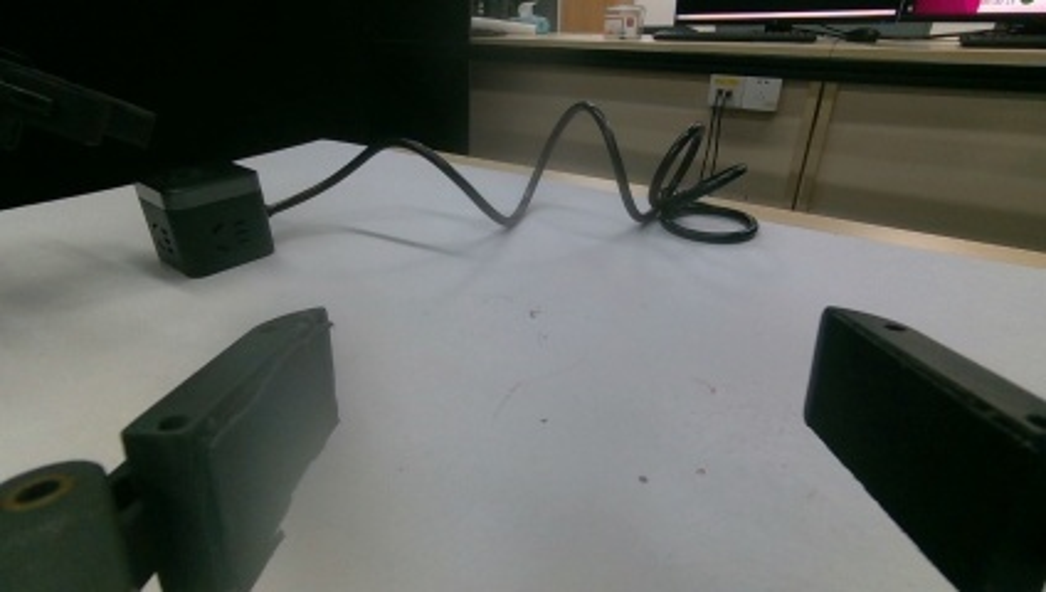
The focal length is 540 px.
In reality, the black cube-shaped adapter @ column 201, row 201 is 7.5 cm wide.
The black cube-shaped adapter @ column 201, row 201 has a depth from the camera of 32.4 cm.
